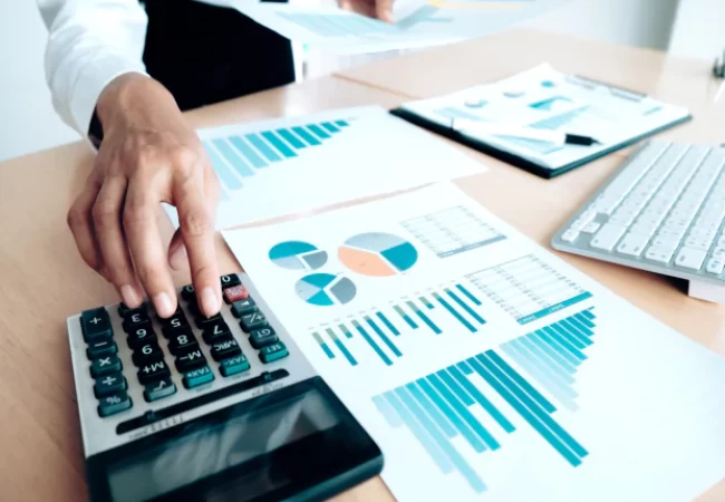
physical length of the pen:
13.0 cm
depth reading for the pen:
75.4 cm
